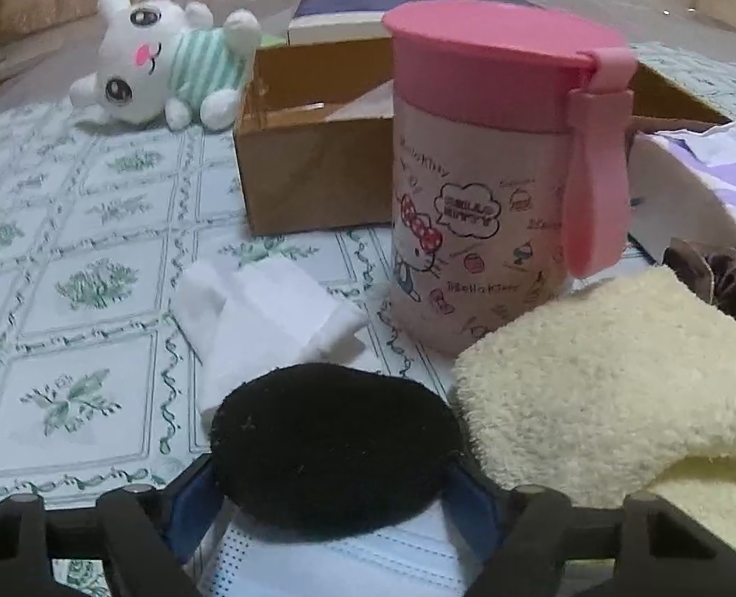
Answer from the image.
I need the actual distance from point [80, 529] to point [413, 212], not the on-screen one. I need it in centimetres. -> 16.1 centimetres
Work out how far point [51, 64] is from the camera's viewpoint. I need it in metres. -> 0.809 metres
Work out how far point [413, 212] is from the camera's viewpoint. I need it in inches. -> 8.0 inches
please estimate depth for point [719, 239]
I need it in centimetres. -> 21.5 centimetres
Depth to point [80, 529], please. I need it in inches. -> 3.1 inches
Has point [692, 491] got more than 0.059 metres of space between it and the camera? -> Yes
